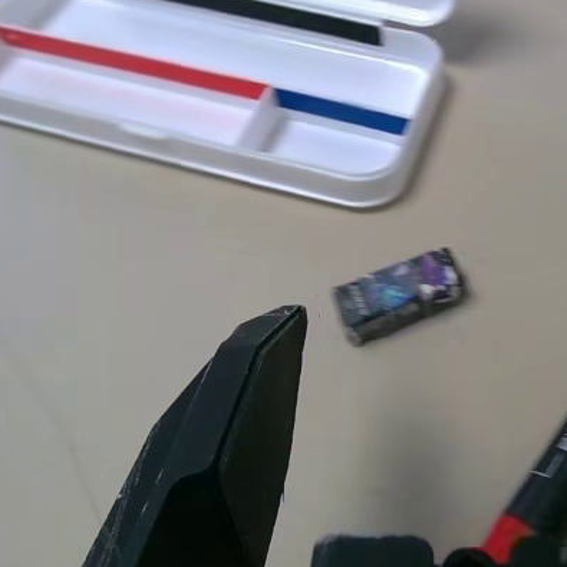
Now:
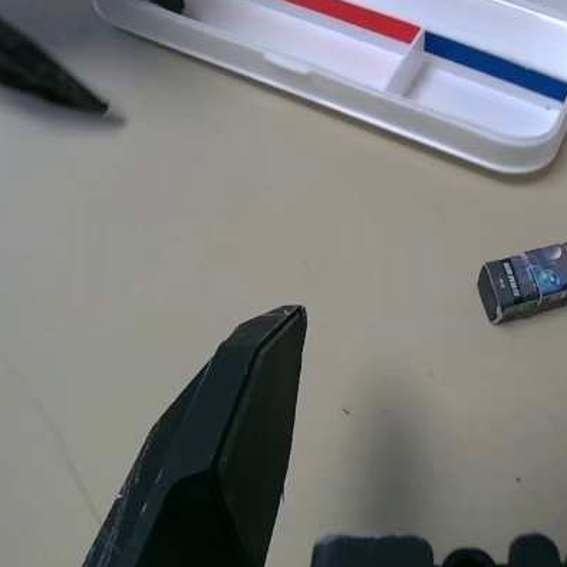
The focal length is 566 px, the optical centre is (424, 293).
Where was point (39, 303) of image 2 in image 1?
out of view
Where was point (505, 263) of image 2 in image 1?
[352, 285]
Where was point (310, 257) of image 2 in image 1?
[171, 306]
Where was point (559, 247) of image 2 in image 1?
[403, 264]
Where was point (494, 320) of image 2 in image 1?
[354, 341]
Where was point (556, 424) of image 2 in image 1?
[418, 431]
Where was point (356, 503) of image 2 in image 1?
hidden
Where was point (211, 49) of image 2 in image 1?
[66, 124]
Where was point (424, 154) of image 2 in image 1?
[280, 197]
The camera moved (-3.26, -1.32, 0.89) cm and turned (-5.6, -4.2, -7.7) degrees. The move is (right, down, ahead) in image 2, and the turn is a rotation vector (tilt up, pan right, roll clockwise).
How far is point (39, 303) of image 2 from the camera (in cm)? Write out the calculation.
Same point in image 1: out of view, so can't triangulate
Depth ≈ 17.4 cm
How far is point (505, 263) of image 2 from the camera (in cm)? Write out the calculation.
Same point in image 1: (352, 285)
Lens distortion: small
Corrected for the turn = (352, 285) rotated by (5.6, 4.2, 7.7) degrees = (399, 223)
Parallax in x = 399 - 505 = -106 px
Pixels from centre = 399 - 424 = -25 px
Depth = (focal length * move right - pixels from centre * move ahead) / parallax = (566 * (-3.26) - (-25) * 0.89) / (-106) = (-1845.16 - (-22.25)) / (-106) = -1822.91 / (-106) = 17.2 cm
